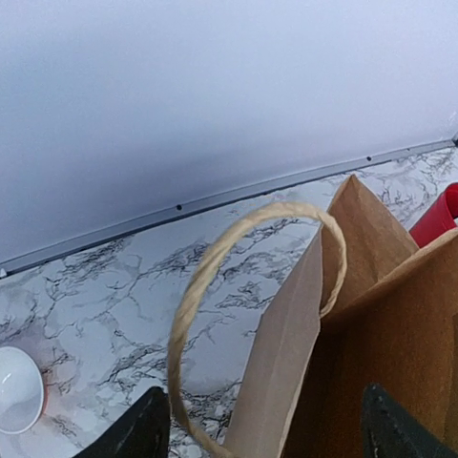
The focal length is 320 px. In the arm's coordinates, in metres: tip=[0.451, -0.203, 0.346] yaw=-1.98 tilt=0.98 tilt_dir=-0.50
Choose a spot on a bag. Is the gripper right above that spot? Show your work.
Bag: pixel (411, 326)
Where the gripper would land: (231, 409)
Gap right in the picture ≈ 0.139 m
Gap up in the picture ≈ 0.057 m
Picture right, in the arm's axes = (cos(yaw), sin(yaw)) = (cos(-1.98), sin(-1.98)) = (-0.398, -0.917)
Picture up, in the arm's axes = (-sin(yaw), cos(yaw)) = (0.917, -0.398)
Move = gap right × picture right + gap up × picture up = 0.139 × (-0.398, -0.917) + 0.057 × (0.917, -0.398) = (-0.003, -0.150) m
Goal = tip + move = (0.451, -0.203) + (-0.003, -0.150) = (0.448, -0.353) m
Length of the move = √((-0.003)² + (-0.150)²) = 0.150 m
Lined up (within 0.02 m)? 0.150 ≥ 0.02, so no
